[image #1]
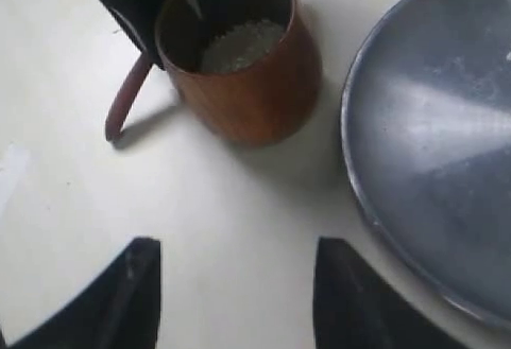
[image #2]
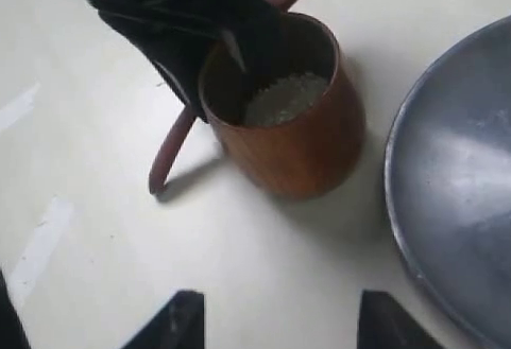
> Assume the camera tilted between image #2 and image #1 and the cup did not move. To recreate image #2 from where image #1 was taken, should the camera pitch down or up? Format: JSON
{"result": "up"}
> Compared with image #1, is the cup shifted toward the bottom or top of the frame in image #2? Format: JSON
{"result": "bottom"}
